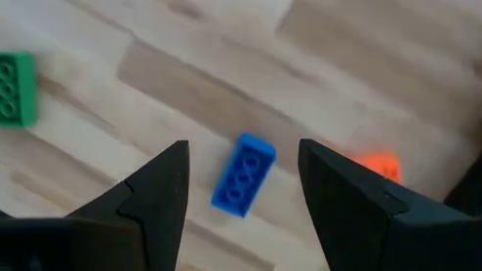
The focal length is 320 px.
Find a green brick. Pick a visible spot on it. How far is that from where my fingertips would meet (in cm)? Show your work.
Where the fingertips would meet: pixel (249, 152), depth ≈ 10.9 cm
Green brick: pixel (8, 90), depth ≈ 26.7 cm
Ahead = object depth - fingertip depth = 26.7 - 10.9 = 15.8 cm
Right of the fingertips ≈ -18.9 cm
Down from the fingertips ≈ -2.6 cm
Straight-line distance = √(ahead² + right² + down²) = √(15.8² + (-18.9)² + (-2.6)²) = 24.8 cm
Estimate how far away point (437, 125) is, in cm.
26.5
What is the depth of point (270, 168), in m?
0.26
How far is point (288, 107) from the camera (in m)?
0.27
